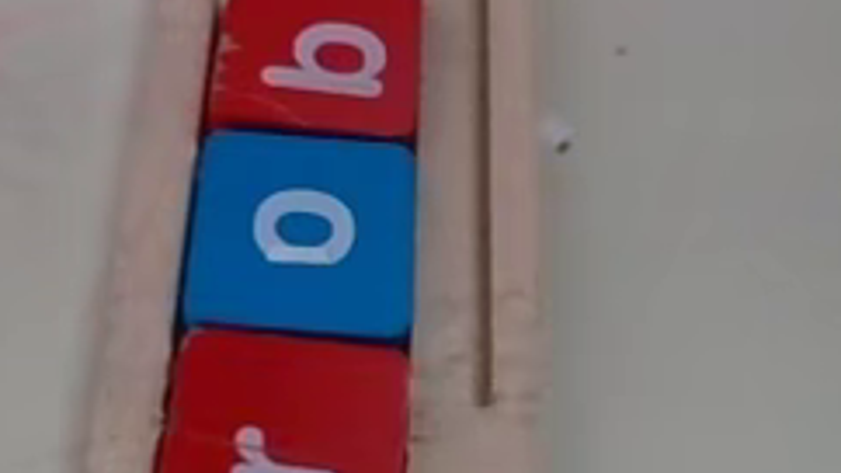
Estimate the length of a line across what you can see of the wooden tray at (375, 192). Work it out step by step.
Actual span: about 6.0 cm
Edge pixels: (122, 169), (537, 207)
Span in the image = sqrt((537 - 122)^2 + (207 - 169)^2) = 417 px
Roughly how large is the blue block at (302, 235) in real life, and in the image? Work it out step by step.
Actual span: about 3.1 cm
Edge pixels: (192, 225), (413, 246)
Span in the image = sqrt((413 - 192)^2 + (246 - 225)^2) = 222 px
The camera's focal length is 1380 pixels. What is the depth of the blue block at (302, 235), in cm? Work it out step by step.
Distance = focal length * actual span / span in the image = 1380 * 3.1 / 222 = 19.3 cm
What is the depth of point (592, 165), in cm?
20.6
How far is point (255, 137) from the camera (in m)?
0.20
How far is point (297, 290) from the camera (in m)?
0.19
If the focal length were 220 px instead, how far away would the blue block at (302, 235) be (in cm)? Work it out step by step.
Distance = focal length * actual span / span in the image = 220 * 3.1 / 222 = 3.1 cm
